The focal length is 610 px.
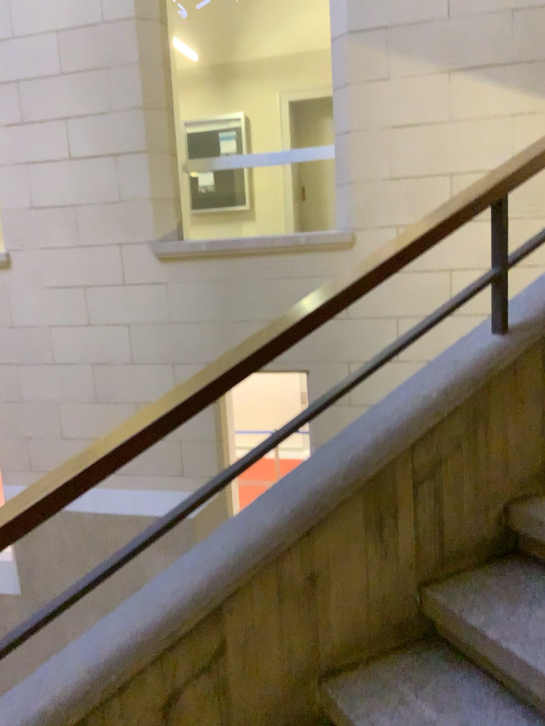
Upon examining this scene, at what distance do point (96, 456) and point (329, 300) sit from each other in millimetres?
647

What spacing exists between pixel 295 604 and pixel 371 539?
25 centimetres

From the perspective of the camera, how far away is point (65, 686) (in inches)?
51.7

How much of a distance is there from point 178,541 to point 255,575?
10.8 inches

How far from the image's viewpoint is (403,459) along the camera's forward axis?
1.57m

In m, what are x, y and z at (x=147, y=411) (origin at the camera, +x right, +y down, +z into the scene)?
(-0.27, 0.12, 1.34)

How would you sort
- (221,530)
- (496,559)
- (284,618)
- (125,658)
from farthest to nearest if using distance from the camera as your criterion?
(496,559), (221,530), (284,618), (125,658)

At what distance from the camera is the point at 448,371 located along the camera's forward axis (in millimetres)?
1751

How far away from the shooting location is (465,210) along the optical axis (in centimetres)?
167

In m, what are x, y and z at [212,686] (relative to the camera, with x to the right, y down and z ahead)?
(-0.13, 0.76, 1.39)

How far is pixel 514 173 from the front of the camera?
1703mm

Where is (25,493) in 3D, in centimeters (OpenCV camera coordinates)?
(-49, 28, 121)

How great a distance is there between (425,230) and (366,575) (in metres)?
0.91

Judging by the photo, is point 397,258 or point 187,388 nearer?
point 187,388

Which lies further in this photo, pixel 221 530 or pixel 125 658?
pixel 221 530

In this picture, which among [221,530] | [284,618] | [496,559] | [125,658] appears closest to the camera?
[125,658]

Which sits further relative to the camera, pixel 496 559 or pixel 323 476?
pixel 496 559

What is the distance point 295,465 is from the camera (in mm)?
1719

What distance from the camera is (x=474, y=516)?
1712mm

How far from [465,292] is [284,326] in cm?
61

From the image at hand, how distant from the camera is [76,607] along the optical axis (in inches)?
58.9

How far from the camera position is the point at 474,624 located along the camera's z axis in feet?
4.76

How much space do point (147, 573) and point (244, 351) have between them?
64 cm
